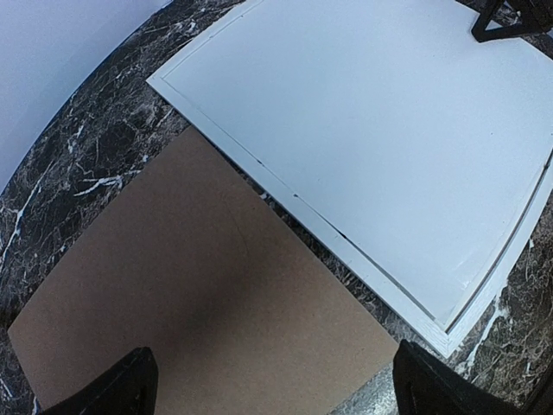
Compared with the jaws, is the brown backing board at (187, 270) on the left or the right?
left
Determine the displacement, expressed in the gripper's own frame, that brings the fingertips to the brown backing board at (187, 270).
left 7.9cm, then down 7.2cm, then forward 15.5cm
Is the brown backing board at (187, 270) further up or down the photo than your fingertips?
up
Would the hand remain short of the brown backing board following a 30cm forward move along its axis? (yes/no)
no
